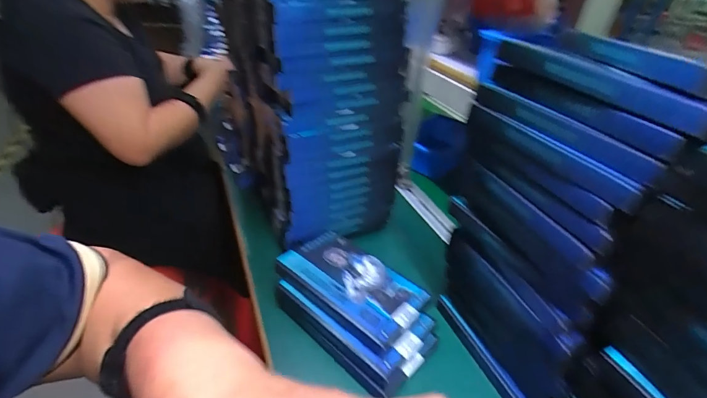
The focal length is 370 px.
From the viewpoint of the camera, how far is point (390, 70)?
463mm

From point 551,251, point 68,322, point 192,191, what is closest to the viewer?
point 68,322

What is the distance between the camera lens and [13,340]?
0.213 meters

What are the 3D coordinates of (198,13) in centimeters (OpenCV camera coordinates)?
(-41.1, -49.4, 98.3)

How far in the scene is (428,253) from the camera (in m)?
0.541

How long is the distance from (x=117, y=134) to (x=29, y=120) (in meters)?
0.166

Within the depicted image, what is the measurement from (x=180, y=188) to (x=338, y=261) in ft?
1.524

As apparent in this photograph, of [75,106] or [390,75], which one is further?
[75,106]

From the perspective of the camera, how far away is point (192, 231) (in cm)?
78.7

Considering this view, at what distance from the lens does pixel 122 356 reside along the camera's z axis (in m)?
0.229

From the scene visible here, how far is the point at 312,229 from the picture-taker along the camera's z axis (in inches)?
19.84

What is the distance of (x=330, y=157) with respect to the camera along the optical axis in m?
0.465

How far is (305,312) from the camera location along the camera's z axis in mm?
411

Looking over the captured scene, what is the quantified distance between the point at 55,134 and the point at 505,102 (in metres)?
0.769

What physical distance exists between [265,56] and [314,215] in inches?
8.06

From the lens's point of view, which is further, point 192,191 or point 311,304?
point 192,191

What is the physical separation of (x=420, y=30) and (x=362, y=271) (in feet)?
1.282

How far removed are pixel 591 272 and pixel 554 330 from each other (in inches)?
2.68

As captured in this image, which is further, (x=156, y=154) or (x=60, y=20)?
(x=156, y=154)

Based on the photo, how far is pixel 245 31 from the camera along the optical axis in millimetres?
468

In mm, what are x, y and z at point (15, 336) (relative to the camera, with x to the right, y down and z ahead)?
(-194, 79, 215)

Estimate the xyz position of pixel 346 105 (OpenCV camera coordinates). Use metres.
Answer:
(-0.009, -0.115, 0.452)

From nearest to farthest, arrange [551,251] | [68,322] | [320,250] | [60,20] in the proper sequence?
1. [68,322]
2. [551,251]
3. [320,250]
4. [60,20]
